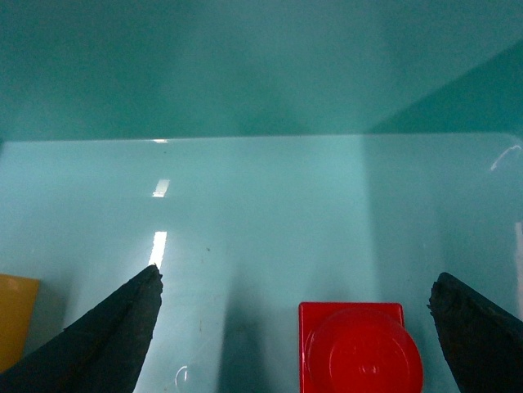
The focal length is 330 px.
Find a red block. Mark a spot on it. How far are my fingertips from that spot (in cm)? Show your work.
Where the fingertips would meet: at (296, 278), depth ≈ 10.1 cm
Red block: at (359, 349), depth ≈ 8.1 cm
Forward = object depth − fingertip depth = 8.1 − 10.1 = -2.0 cm
Right of the fingertips ≈ 1.4 cm
Down from the fingertips ≈ 1.3 cm
Total distance = √(forward² + right² + down²) = √((-2.0)² + 1.4² + 1.3²) = 2.8 cm
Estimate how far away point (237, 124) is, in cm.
15.0
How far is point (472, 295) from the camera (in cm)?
8.5
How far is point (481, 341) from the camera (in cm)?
8.1
